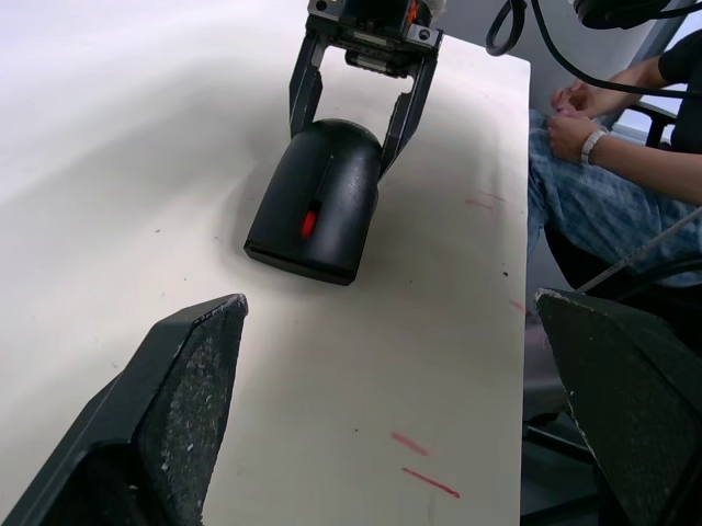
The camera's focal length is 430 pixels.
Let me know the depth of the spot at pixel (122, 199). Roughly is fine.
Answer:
Around 23 cm
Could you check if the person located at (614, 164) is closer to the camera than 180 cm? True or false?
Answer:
True
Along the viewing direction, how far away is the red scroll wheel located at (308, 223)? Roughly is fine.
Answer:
Around 21 cm
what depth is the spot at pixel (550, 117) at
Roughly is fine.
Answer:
Around 93 cm
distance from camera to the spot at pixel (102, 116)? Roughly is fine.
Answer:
Around 28 cm
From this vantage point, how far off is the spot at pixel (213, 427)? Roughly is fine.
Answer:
Around 8 cm
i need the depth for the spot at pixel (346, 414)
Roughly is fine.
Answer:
Around 17 cm
